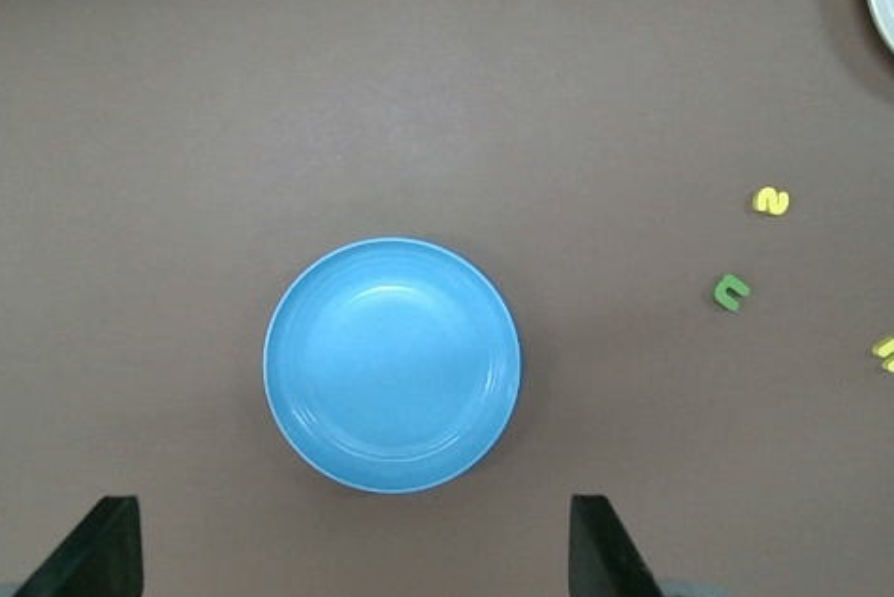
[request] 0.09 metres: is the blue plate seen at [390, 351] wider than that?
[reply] Yes.
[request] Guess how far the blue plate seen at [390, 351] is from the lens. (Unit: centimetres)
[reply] 57.7
